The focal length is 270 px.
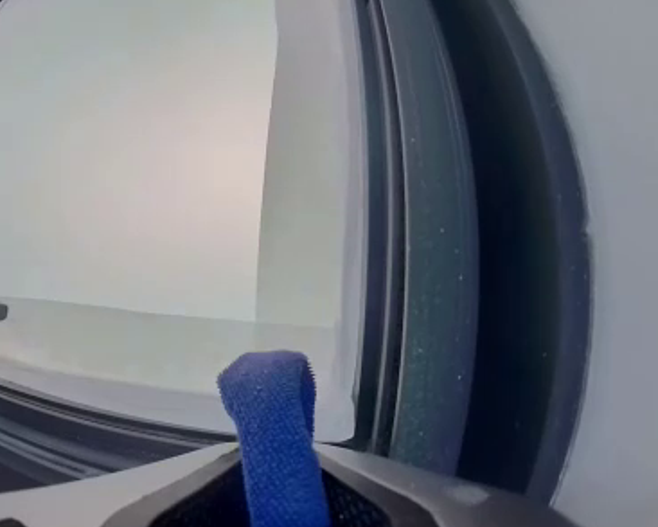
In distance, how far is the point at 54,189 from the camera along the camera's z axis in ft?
0.521

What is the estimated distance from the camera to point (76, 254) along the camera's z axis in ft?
0.501

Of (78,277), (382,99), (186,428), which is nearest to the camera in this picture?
(186,428)

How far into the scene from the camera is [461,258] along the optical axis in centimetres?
9.6

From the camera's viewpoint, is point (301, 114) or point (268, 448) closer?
point (268, 448)

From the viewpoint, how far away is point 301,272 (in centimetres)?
16.5

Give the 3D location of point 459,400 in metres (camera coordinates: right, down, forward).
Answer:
(0.048, 0.046, 0.087)

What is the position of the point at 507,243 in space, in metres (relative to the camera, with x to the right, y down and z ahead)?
(0.064, -0.009, 0.093)

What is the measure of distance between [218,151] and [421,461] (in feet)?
0.686

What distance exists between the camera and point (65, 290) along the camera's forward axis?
14.7 centimetres

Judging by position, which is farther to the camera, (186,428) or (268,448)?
(186,428)

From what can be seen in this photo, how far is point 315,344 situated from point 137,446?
0.377ft

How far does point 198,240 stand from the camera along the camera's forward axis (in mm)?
165

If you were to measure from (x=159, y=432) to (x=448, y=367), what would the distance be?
0.134 meters

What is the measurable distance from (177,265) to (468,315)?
0.165m

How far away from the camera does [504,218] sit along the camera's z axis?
0.311 feet

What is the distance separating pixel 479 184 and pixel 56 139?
315 millimetres

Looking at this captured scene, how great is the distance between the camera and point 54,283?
0.480 ft

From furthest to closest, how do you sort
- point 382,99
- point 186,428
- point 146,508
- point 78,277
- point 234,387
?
point 78,277, point 382,99, point 186,428, point 234,387, point 146,508

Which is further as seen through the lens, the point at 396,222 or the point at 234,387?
the point at 396,222

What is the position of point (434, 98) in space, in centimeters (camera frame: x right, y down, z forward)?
(4.5, -7.0, 10.9)

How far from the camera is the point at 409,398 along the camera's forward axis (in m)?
0.089
